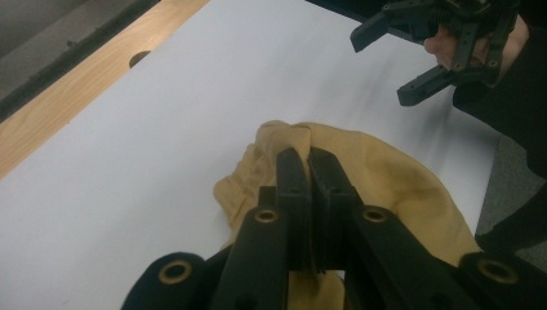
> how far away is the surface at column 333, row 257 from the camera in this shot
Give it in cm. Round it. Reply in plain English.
The surface at column 333, row 257 lies at roughly 8 cm from the camera.
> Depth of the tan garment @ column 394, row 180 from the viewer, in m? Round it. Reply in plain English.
The estimated depth of the tan garment @ column 394, row 180 from the camera is 0.14 m.
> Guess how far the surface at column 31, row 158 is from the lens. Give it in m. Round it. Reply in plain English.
From the lens, the surface at column 31, row 158 is about 0.34 m away.
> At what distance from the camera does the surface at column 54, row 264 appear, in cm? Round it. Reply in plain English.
From where the picture was taken, the surface at column 54, row 264 is about 29 cm away.
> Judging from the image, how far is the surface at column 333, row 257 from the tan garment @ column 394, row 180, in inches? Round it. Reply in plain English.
The real-world distance between the surface at column 333, row 257 and the tan garment @ column 394, row 180 is approximately 3 in.
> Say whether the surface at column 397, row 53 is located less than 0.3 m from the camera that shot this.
No.
